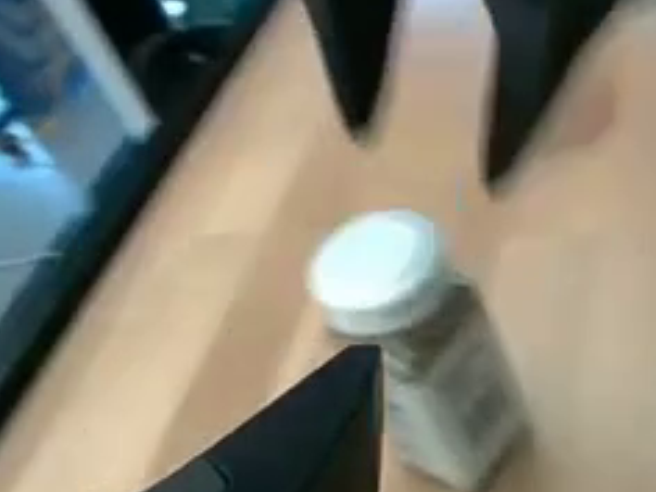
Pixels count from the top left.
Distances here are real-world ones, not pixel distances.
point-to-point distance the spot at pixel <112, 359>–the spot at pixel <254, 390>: 9.8 cm
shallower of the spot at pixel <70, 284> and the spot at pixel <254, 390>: the spot at pixel <254, 390>
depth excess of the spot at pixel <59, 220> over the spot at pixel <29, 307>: 199.5 cm
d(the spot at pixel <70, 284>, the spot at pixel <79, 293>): 0.7 cm
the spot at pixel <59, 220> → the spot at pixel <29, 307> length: 207.2 cm
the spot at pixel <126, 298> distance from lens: 52.2 cm
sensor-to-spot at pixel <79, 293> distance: 53.7 cm
